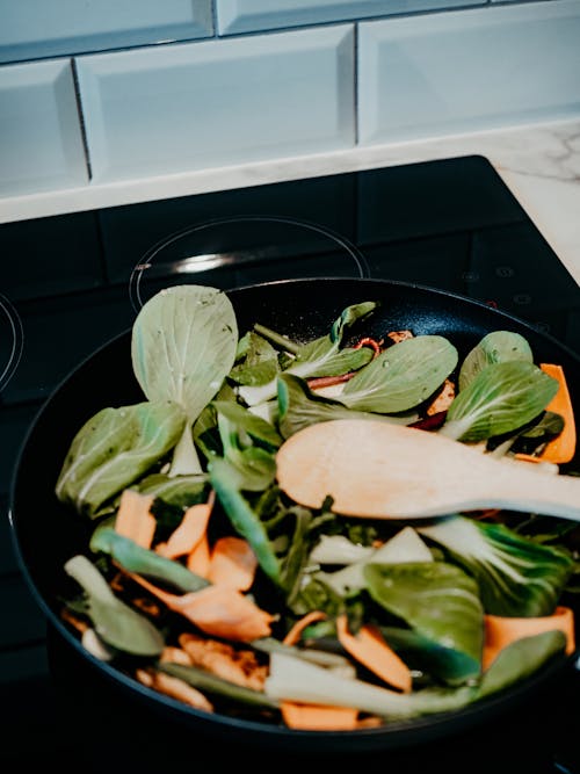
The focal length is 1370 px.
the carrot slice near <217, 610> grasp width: 23 millimeters
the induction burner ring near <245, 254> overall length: 151 millimeters
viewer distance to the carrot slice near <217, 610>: 638 millimeters
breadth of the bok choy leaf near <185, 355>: 58 millimeters
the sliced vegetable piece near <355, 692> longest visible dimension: 95 millimeters
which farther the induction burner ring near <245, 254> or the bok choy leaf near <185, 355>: The induction burner ring
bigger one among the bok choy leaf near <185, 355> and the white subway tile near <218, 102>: The white subway tile
